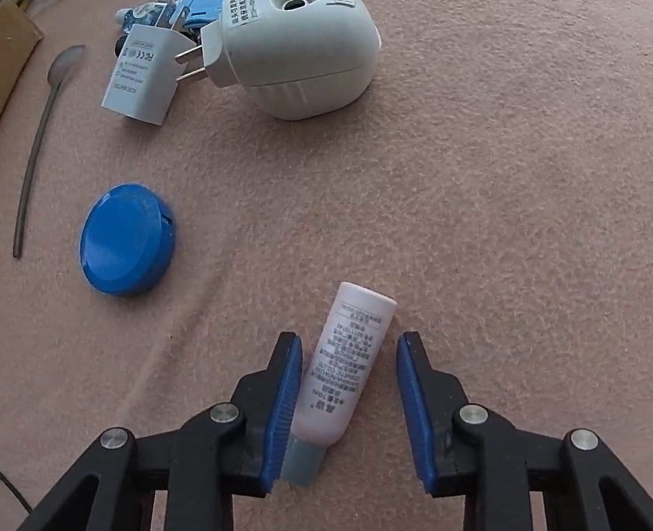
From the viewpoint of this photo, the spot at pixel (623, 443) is 104 millimeters away.
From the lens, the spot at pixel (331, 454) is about 125 millimeters away.
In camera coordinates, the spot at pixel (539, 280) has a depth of 125 millimeters.
